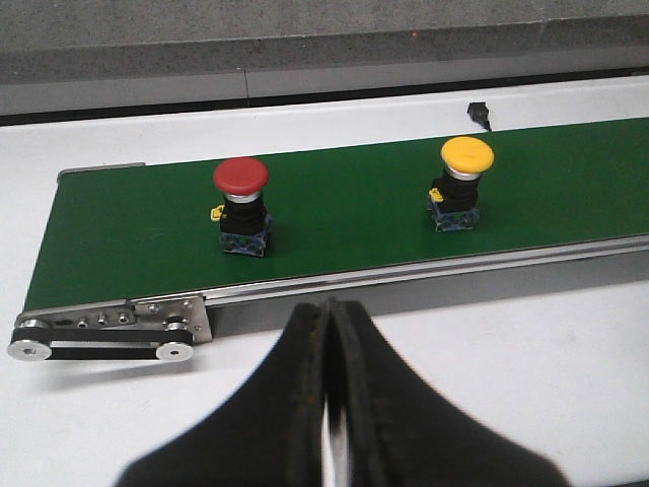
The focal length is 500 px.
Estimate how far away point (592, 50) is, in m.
0.661
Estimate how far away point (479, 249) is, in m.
0.397
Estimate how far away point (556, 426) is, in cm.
37.3
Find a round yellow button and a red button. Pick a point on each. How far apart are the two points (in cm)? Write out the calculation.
Round yellow button: pixel (467, 154), depth ≈ 36.4 cm
Red button: pixel (241, 177), depth ≈ 34.7 cm
Gap across the image ≈ 16.3 cm
Depth gap = 36.4 - 34.7 = 1.7 cm
Distance = √(gap across the image² + depth gap²) = √(16.3² + 1.7²) = 16.4 cm
